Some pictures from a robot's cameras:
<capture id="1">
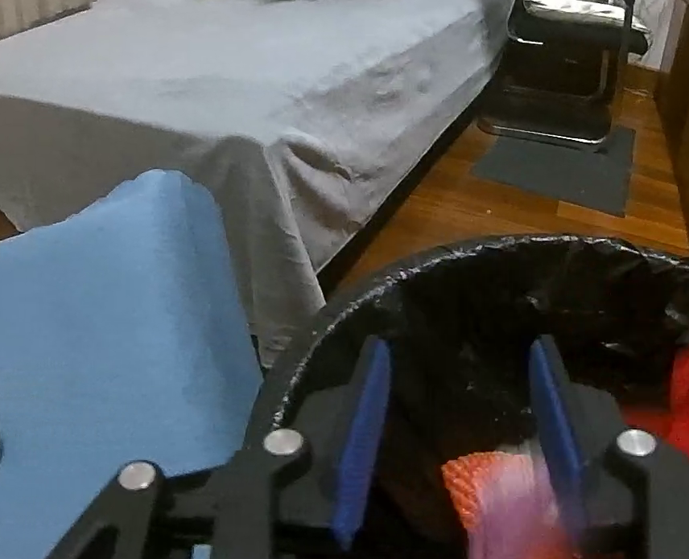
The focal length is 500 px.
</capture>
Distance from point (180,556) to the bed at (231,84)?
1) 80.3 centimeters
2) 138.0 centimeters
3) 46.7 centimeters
1)
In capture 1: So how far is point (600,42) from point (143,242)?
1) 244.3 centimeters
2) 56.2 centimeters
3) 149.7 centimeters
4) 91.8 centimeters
3)
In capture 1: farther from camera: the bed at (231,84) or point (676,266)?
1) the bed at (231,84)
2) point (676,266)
1)
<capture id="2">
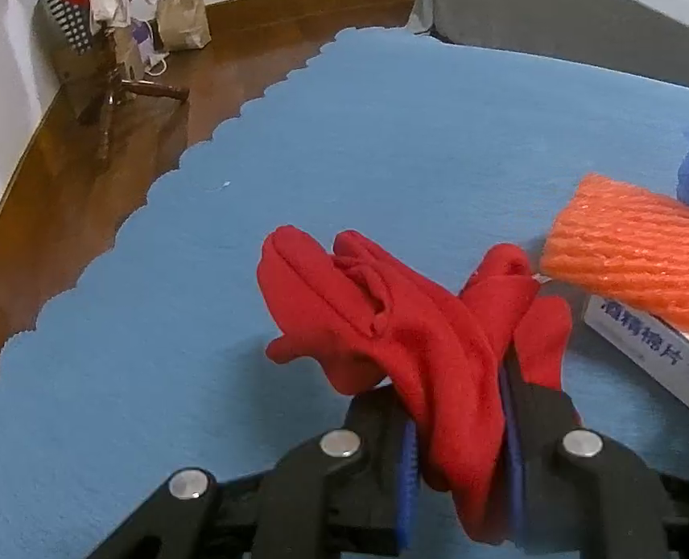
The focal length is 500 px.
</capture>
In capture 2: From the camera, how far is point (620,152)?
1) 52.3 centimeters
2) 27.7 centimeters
2)
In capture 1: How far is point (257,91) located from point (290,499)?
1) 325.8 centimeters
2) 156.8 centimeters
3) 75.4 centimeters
3)
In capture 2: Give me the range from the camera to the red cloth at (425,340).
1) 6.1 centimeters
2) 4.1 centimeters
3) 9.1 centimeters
3)
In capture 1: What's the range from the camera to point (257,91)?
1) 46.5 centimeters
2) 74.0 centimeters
2)
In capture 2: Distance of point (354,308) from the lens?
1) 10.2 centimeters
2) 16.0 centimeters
1)
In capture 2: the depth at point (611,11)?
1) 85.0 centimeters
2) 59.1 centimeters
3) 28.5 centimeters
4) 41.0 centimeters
1)
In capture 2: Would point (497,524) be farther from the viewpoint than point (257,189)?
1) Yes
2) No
2)
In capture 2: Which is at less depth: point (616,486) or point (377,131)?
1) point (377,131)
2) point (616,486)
2)
